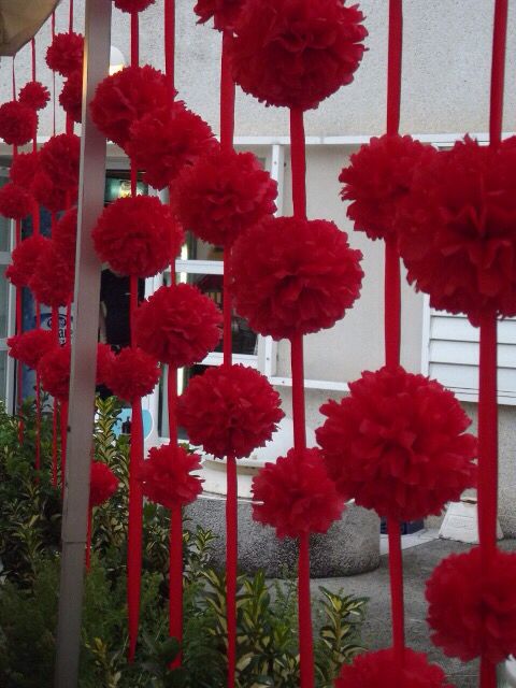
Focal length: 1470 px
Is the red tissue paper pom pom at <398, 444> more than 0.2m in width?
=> Yes
